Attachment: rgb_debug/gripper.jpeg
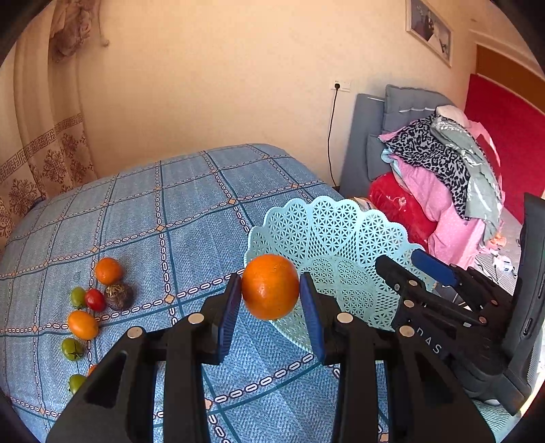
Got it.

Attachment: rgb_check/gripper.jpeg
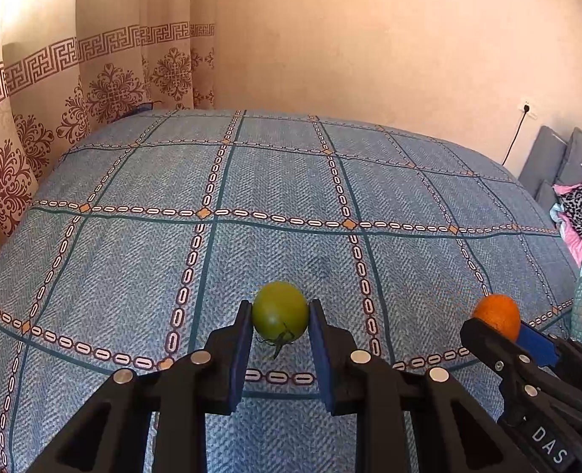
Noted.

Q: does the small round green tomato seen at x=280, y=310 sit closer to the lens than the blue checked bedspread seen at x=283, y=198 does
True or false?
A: True.
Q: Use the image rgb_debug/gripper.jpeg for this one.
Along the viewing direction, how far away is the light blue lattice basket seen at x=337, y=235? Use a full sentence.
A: In camera coordinates, the light blue lattice basket seen at x=337, y=235 has a depth of 28.0 cm.
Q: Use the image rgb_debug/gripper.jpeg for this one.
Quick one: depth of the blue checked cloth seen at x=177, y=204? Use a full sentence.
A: The distance between the lens and the blue checked cloth seen at x=177, y=204 is 34.3 cm.
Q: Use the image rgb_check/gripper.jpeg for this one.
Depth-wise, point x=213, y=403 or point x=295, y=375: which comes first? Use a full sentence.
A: Looking at point x=213, y=403 and point x=295, y=375, the camera sits closer to point x=213, y=403.
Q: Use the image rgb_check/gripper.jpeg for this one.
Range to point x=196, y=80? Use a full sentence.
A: In camera coordinates, point x=196, y=80 has a depth of 81.5 cm.
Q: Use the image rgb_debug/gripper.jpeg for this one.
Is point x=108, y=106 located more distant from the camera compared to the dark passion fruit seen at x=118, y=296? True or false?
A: True.
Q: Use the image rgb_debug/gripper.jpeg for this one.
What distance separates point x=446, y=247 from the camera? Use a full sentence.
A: The depth of point x=446, y=247 is 84.3 cm.
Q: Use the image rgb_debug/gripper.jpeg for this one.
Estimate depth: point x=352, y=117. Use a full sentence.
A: Along the camera's viewing axis, point x=352, y=117 is 130.5 cm out.
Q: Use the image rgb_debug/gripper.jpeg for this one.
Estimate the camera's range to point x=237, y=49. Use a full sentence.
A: The camera depth at point x=237, y=49 is 79.3 cm.
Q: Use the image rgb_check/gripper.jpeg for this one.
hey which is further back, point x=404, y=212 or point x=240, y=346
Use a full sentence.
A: Of point x=404, y=212 and point x=240, y=346, the one with the larger depth is point x=404, y=212.
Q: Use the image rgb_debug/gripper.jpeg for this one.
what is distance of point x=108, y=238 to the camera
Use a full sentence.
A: The distance between the camera and point x=108, y=238 comes out to 27.0 cm.
